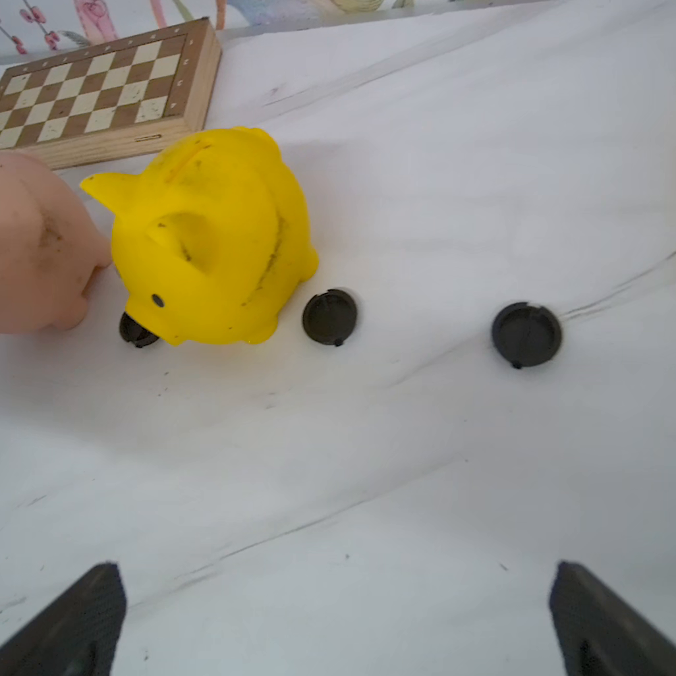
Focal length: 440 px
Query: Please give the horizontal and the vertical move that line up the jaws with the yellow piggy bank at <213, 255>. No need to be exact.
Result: left: 58 millimeters, up: 29 millimeters
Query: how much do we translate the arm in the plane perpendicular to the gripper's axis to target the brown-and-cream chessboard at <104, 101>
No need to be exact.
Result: left: 209 millimeters, up: 90 millimeters
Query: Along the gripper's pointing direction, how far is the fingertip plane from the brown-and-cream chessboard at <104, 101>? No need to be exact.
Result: ~381 millimeters
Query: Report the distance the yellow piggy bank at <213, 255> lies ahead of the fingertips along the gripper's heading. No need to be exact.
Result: ~139 millimeters
